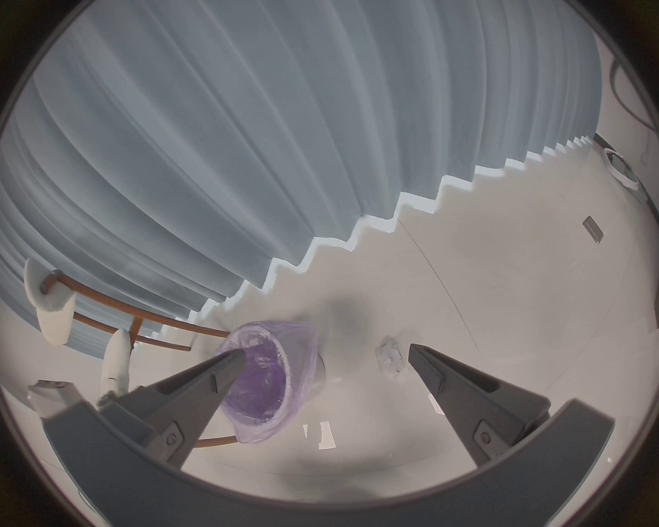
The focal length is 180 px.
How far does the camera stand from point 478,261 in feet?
1.47

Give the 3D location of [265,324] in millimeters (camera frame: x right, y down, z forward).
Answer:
(-137, 132, 364)

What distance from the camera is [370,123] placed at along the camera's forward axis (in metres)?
0.33

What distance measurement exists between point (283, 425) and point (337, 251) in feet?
1.83

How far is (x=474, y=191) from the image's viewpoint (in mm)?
543

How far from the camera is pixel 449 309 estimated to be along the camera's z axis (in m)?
0.44

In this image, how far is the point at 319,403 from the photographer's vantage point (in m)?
0.45

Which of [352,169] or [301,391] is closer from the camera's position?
[301,391]

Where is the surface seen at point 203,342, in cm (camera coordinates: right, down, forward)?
(-63.0, 39.8, 73.2)

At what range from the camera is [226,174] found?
356 millimetres

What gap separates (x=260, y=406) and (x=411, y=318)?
1.457 feet

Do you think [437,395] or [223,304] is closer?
[437,395]

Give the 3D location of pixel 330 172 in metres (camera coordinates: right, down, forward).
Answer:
(0.005, -0.239, 0.438)

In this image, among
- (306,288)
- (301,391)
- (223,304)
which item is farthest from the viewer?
(223,304)

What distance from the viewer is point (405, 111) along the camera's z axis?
13.08 inches

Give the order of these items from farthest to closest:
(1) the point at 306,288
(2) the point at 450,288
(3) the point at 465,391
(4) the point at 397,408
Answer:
1. (1) the point at 306,288
2. (2) the point at 450,288
3. (4) the point at 397,408
4. (3) the point at 465,391

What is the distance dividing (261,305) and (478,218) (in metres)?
0.89

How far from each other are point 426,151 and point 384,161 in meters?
0.15

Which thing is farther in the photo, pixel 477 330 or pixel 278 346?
pixel 477 330

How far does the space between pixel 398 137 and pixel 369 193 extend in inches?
7.30

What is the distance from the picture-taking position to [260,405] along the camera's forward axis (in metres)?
0.30

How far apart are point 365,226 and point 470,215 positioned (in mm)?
392

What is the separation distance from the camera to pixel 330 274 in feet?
2.10
